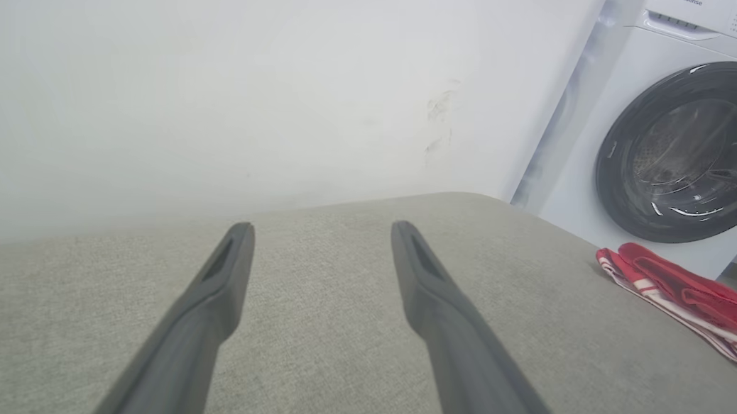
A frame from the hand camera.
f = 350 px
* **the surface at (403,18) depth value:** 23.6 in
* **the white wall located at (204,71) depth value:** 17.1 in
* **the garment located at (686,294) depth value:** 15.2 in
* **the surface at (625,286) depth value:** 16.4 in
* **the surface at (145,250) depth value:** 10.5 in
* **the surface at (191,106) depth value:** 17.6 in
